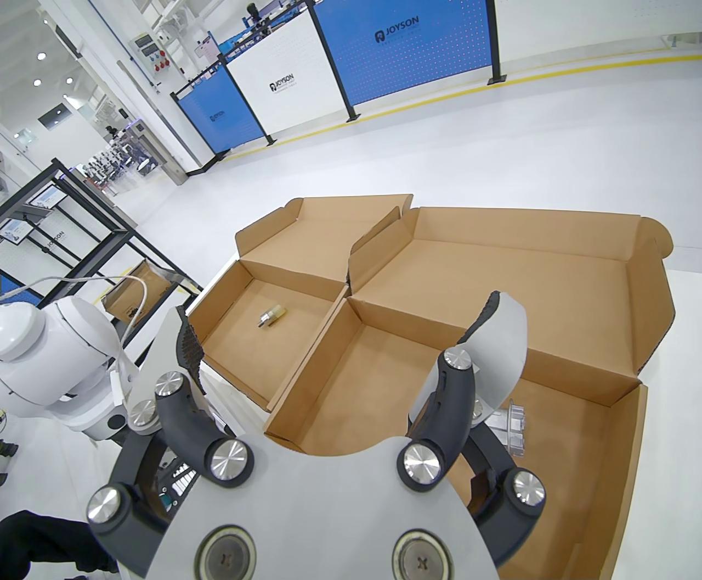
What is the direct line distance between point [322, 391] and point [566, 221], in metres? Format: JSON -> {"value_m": 0.440}
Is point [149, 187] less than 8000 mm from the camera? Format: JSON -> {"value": true}
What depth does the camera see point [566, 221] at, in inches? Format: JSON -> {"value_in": 14.6}
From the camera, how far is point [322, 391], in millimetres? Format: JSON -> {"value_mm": 381}
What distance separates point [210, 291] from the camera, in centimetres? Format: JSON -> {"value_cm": 56.6}
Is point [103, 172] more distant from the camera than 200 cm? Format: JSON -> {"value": true}
